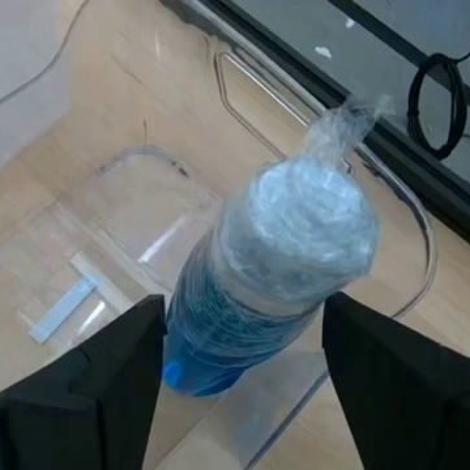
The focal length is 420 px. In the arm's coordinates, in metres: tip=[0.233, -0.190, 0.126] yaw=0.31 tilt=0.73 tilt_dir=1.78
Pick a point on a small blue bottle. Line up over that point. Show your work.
Small blue bottle: pixel (282, 261)
Going straight down, the gripper lands at: (239, 308)
Error right in the picture ≈ 0.004 m
Error up in the picture ≈ 0.004 m
Picture right, in the arm's axes = (cos(yaw), sin(yaw)) = (cos(0.31), sin(0.31)) = (0.952, 0.305)
Picture up, in the arm's axes = (-sin(yaw), cos(yaw)) = (-0.305, 0.952)
Move = error right × picture right + error up × picture up = 0.004 × (0.952, 0.305) + 0.004 × (-0.305, 0.952) = (0.003, 0.005) m
New position = tip + move = (0.233, -0.190) + (0.003, 0.005) = (0.236, -0.185) m
Length of the move = √(0.003² + 0.005²) = 0.006 m
Lined up already (within 0.02 m)? 0.006 < 0.02, so yes
